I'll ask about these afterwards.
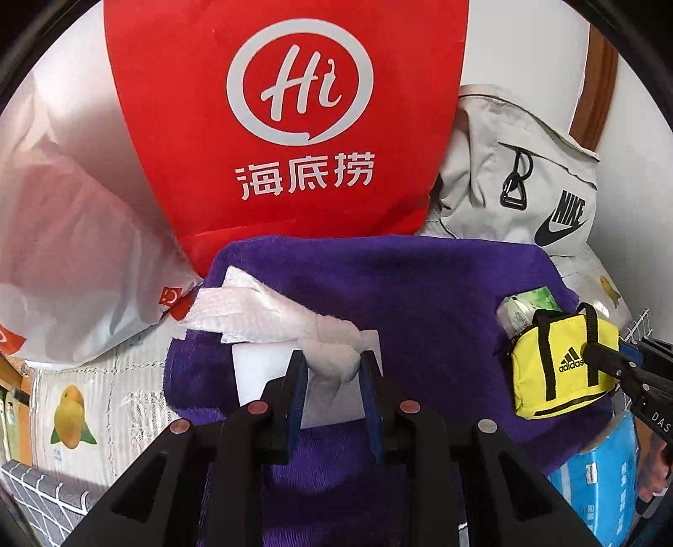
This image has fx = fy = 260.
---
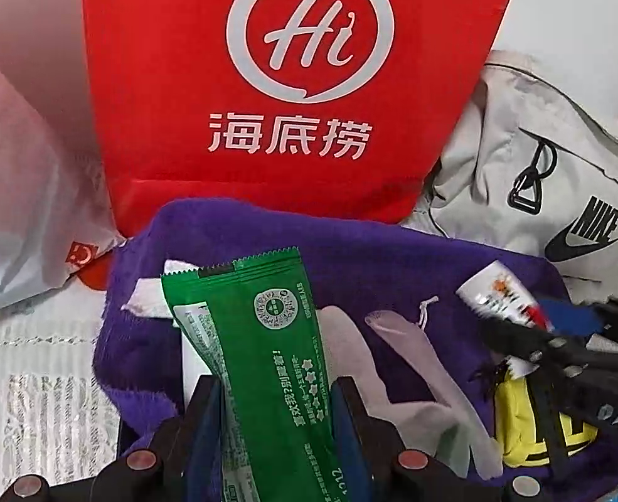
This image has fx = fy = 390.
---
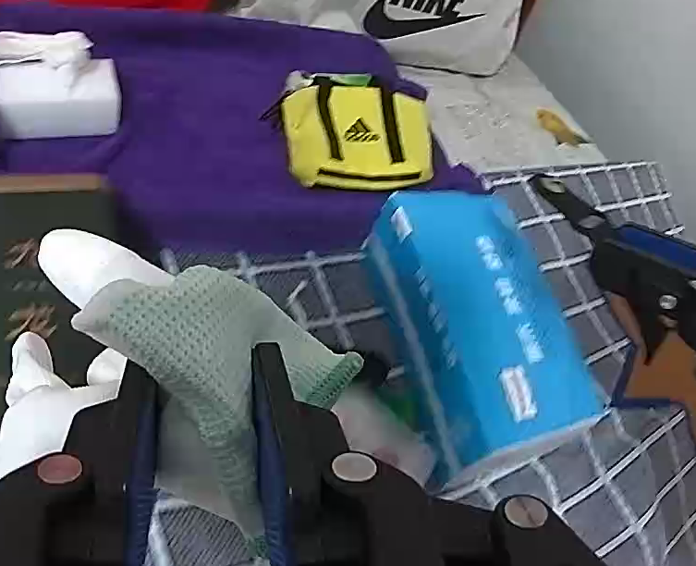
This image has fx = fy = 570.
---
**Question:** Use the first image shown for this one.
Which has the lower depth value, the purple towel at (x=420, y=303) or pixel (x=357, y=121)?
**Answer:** pixel (x=357, y=121)

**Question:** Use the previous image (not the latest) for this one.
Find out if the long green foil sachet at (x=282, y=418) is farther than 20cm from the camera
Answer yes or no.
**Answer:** no

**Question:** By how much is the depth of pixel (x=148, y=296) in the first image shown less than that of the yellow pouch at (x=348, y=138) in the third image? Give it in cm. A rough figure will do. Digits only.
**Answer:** 21

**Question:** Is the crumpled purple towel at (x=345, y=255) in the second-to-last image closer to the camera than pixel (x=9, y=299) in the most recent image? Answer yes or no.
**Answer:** no

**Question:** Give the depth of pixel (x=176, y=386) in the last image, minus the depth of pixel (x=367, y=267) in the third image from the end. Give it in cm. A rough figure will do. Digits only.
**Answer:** -11

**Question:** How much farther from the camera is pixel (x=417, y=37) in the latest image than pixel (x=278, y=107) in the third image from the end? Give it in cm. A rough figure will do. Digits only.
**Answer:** 38

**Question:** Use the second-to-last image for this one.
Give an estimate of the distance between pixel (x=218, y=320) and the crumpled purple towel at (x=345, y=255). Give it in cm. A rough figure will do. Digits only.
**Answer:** 15

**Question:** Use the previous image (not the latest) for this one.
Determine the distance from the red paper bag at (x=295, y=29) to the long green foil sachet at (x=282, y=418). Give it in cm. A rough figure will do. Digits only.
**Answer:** 17

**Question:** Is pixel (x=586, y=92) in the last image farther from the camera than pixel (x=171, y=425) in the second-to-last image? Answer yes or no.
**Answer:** yes

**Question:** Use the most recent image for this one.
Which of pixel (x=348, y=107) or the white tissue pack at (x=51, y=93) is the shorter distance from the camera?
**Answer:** white tissue pack at (x=51, y=93)

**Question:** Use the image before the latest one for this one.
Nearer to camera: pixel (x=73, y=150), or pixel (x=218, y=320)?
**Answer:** pixel (x=218, y=320)

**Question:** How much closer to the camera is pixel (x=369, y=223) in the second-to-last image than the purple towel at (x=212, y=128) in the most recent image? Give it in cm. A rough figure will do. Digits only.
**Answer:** 10

